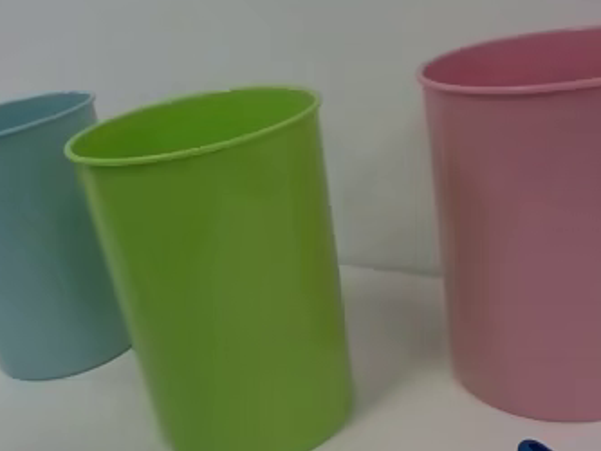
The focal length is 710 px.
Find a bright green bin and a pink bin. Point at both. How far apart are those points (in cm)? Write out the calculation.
Bright green bin: at (222, 275), depth: about 40.2 cm
Pink bin: at (564, 217), depth: about 36.9 cm
Difference across the image: about 18.2 cm
Depth difference = 40.2 - 36.9 = 3.3 cm
Distance = sqrt(difference across the image^2 + depth difference^2) = sqrt(18.2^2 + 3.3^2) = 18.5 cm
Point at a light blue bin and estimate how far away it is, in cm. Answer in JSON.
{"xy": [18, 231], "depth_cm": 55.7}
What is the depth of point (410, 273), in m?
0.656
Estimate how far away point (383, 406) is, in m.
0.497
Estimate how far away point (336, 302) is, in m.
0.457
